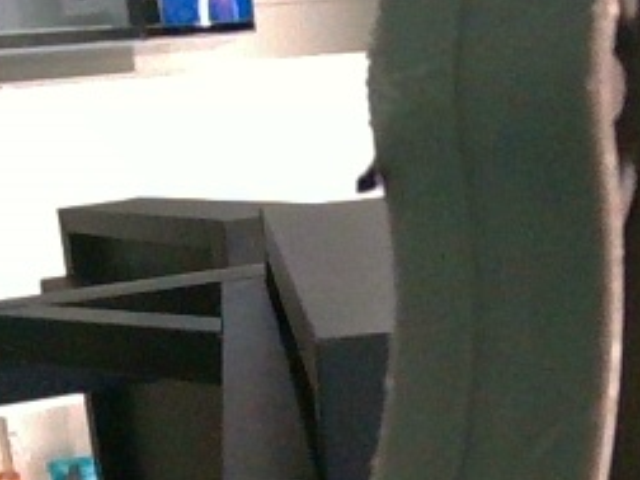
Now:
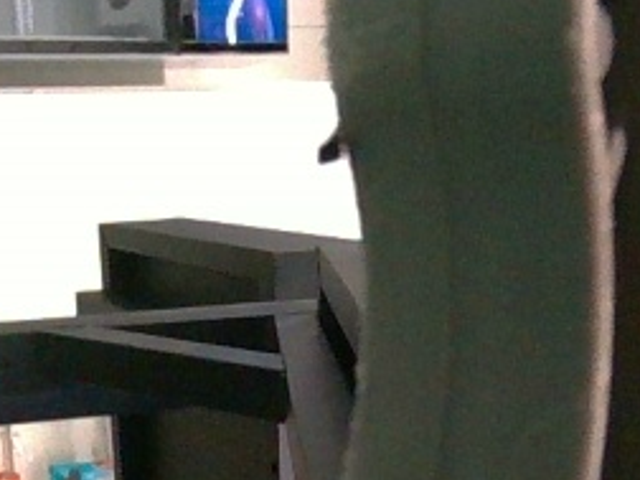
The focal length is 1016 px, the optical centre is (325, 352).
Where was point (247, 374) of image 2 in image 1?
[184, 338]
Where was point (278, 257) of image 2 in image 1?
[227, 226]
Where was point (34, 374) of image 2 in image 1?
out of view
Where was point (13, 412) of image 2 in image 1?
out of view
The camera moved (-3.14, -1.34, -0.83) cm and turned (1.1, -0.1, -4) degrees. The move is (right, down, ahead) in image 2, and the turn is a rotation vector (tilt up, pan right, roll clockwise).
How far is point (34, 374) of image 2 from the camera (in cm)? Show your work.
Match in image 1: out of view, so can't triangulate
Depth by eye ~ 67.2 cm
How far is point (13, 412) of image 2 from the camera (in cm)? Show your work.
Match in image 1: out of view, so can't triangulate
Depth by eye ~ 70.3 cm
